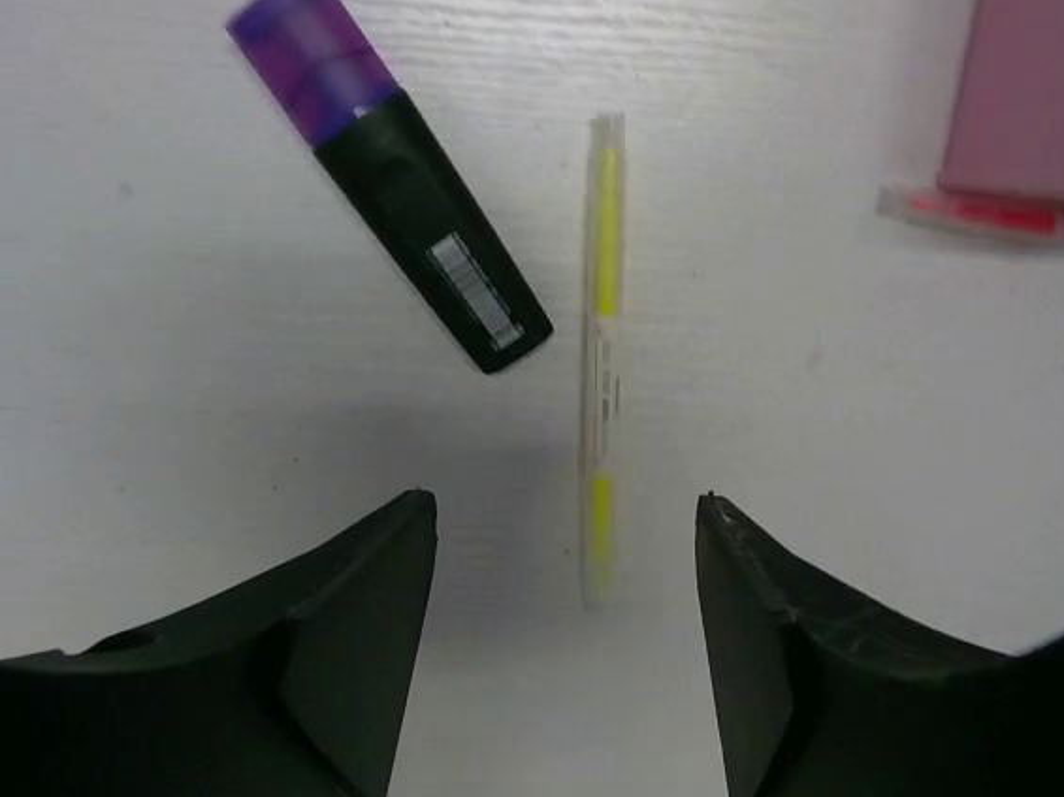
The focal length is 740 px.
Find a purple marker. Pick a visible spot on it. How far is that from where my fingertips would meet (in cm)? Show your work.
Where the fingertips would meet: pixel (561, 510), depth ≈ 14.9 cm
Purple marker: pixel (298, 38), depth ≈ 16.9 cm
Ahead = object depth - fingertip depth = 16.9 - 14.9 = 2.0 cm
Right of the fingertips ≈ -6.2 cm
Down from the fingertips ≈ -10.6 cm
Distance = sqrt(ahead^2 + right^2 + down^2) = sqrt(2.0^2 + (-6.2)^2 + (-10.6)^2) = 12.4 cm
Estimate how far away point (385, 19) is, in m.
0.18
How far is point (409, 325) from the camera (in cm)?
20.9
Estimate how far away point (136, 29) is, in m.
0.18
